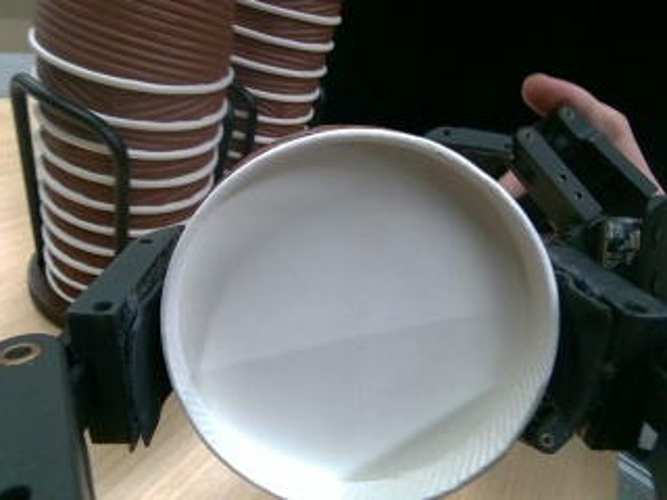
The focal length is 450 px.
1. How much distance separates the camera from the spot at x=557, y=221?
21.2cm
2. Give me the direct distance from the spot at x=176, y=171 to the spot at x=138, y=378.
15.1cm
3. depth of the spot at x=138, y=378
7.5cm
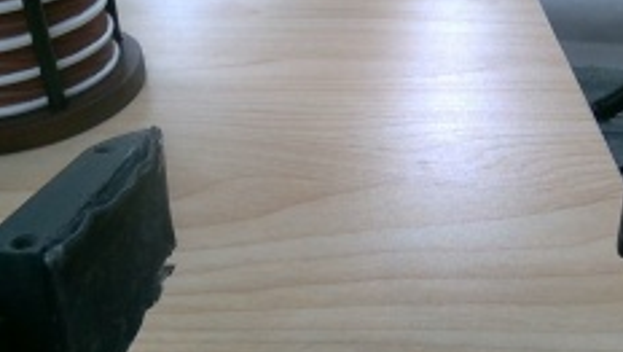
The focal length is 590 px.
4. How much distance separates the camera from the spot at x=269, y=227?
19.4cm
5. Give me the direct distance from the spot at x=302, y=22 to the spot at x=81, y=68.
12.9cm
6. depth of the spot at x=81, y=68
24.2cm
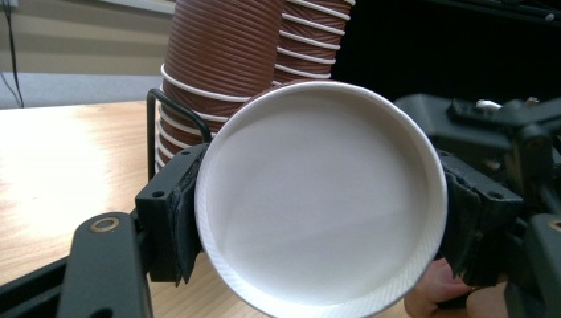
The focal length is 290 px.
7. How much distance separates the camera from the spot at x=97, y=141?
36.5cm
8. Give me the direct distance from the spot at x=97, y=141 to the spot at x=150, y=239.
35.8cm
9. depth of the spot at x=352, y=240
8.4cm
